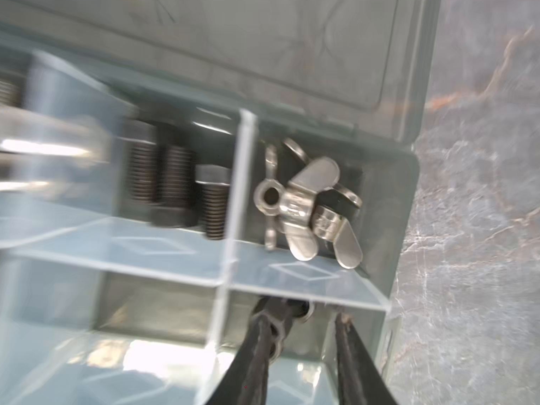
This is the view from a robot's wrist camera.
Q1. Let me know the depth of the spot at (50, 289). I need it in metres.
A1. I'd estimate 0.115 metres.

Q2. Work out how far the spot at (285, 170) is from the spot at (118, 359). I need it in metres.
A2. Around 0.126 metres.

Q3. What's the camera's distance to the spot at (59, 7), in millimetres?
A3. Estimated at 137 millimetres.

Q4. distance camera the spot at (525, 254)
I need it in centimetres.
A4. Somewhere near 15.9 centimetres.

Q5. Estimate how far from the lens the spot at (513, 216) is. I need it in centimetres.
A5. The depth is 15.6 centimetres.

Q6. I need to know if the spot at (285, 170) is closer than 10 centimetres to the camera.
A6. Nope

